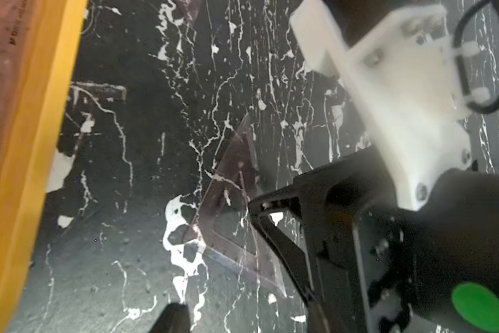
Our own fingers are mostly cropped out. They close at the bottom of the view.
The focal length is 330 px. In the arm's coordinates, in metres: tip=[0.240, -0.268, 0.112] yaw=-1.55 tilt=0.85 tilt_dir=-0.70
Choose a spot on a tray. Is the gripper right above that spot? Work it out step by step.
Tray: at (64, 46)
Going straight down, the gripper lands at: (136, 256)
Gap right in the picture ≈ -0.046 m
Gap up in the picture ≈ 0.076 m
Picture right, in the arm's axes = (cos(yaw), sin(yaw)) = (cos(-1.55), sin(-1.55)) = (0.021, -1.000)
Picture up, in the arm's axes = (-sin(yaw), cos(yaw)) = (1.000, 0.021)
Move = gap right * picture right + gap up * picture up = -0.046 * (0.021, -1.000) + 0.076 * (1.000, 0.021) = (0.075, 0.048) m
New position = tip + move = (0.240, -0.268) + (0.075, 0.048) = (0.315, -0.220) m
Distance to move = sqrt(0.075^2 + 0.048^2) = 0.089 m
Lined up (within 0.02 m)? 0.089 >= 0.02, so no
